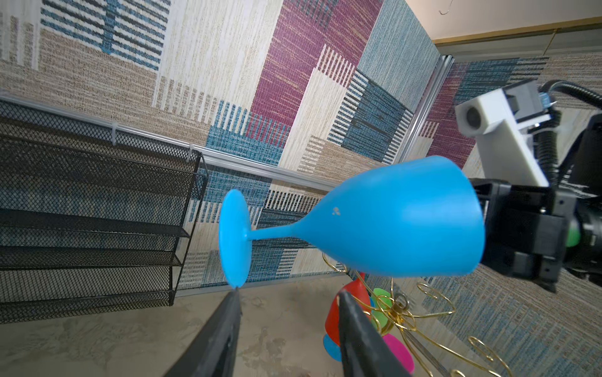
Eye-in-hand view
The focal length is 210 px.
The camera is separated from the point at (277, 41) by 0.498m.
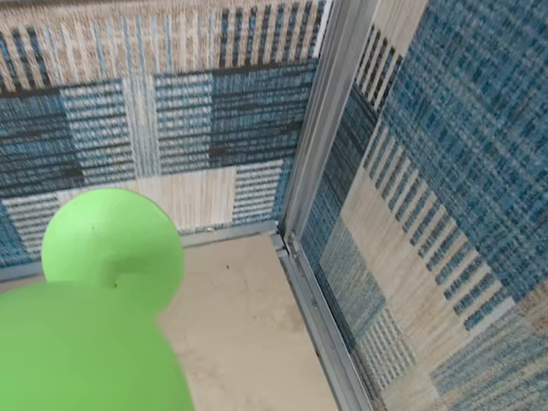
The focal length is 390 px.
The camera is separated from the point at (280, 119) by 0.548m.
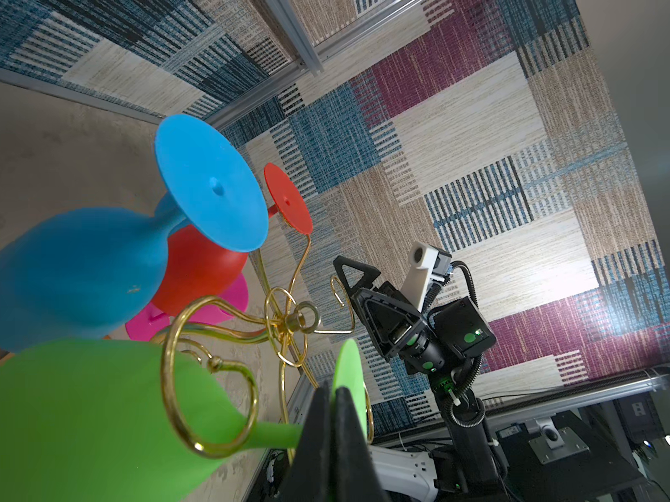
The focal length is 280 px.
The camera is separated from the point at (85, 99) by 0.504m.
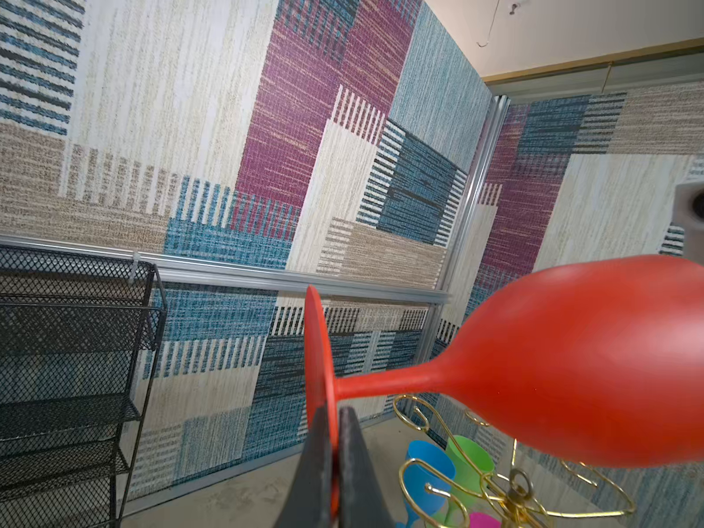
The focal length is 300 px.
The camera is separated from the point at (517, 506) by 0.266m.
